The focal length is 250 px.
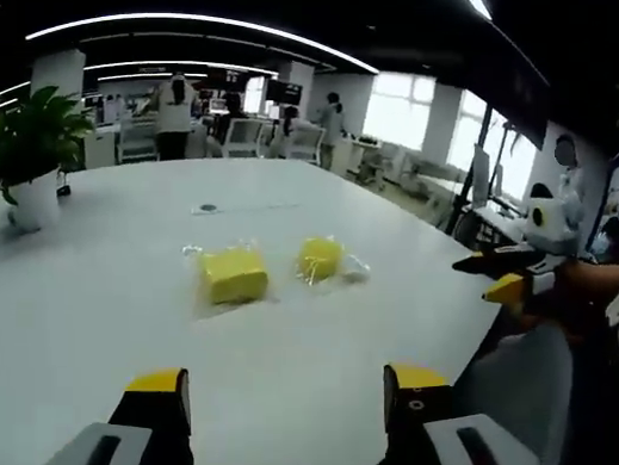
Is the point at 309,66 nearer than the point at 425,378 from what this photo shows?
No

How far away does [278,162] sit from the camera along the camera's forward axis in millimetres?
1220

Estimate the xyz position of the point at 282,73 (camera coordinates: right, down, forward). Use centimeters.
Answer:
(-65.5, -445.4, 600.8)

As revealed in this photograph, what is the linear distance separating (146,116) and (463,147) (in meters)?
5.172

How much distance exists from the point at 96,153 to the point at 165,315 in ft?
9.906

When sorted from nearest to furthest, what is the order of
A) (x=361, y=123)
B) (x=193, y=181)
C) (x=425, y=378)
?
1. (x=425, y=378)
2. (x=193, y=181)
3. (x=361, y=123)

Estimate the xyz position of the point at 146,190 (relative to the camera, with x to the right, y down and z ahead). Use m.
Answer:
(-0.479, -0.136, 0.631)

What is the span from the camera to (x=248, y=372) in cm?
23.6

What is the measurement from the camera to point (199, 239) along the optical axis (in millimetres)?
454

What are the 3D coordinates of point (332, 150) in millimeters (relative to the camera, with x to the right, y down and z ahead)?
(376, -1310, 3903)

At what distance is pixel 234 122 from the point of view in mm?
2405

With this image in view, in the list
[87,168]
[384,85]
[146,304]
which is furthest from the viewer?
[384,85]

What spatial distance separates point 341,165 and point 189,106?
2.837 meters

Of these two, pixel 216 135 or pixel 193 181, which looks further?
pixel 216 135

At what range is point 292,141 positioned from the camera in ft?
10.415

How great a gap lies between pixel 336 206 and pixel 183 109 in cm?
245.3

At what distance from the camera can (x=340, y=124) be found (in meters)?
3.692

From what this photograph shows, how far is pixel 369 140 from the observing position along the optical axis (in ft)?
16.324

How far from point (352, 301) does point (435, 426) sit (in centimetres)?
34.5

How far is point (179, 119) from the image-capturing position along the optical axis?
2321 mm

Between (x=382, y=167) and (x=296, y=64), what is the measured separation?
12.337 ft

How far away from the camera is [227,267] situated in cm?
33.1

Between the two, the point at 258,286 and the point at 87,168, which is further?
the point at 87,168
